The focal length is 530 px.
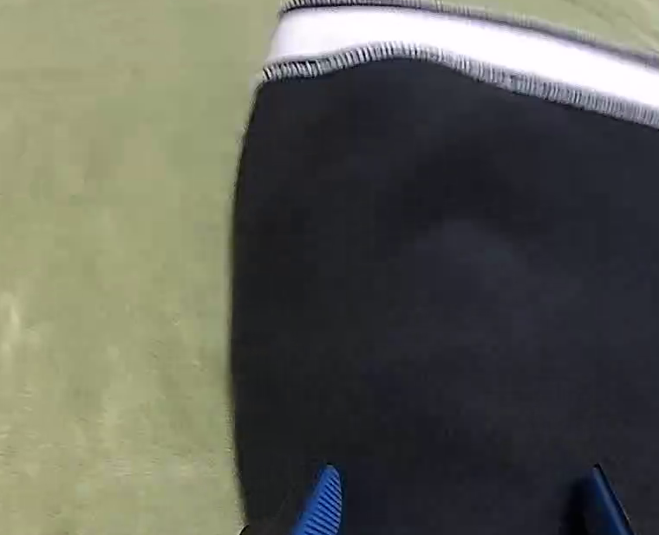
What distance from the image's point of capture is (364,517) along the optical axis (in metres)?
0.115

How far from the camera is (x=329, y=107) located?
195mm

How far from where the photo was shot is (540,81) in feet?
0.678

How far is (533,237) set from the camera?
6.50 inches

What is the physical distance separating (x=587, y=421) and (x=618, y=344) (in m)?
0.032

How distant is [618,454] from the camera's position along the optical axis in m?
0.120

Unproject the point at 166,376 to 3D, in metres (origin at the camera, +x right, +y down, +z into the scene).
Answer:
(-0.052, 0.032, 0.158)

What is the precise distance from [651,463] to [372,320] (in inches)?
3.48

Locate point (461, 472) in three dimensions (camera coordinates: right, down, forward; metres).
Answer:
(0.031, 0.049, 0.119)

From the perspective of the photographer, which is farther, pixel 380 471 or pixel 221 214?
pixel 221 214

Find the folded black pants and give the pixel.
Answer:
(541, 326)

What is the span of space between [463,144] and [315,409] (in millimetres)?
104

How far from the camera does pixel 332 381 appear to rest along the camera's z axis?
13.9 centimetres

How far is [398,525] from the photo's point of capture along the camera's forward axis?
4.42 inches

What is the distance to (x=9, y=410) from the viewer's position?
0.476 ft

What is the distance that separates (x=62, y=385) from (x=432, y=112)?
15.6cm

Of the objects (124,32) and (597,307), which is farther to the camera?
(124,32)

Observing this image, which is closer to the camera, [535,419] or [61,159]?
[535,419]
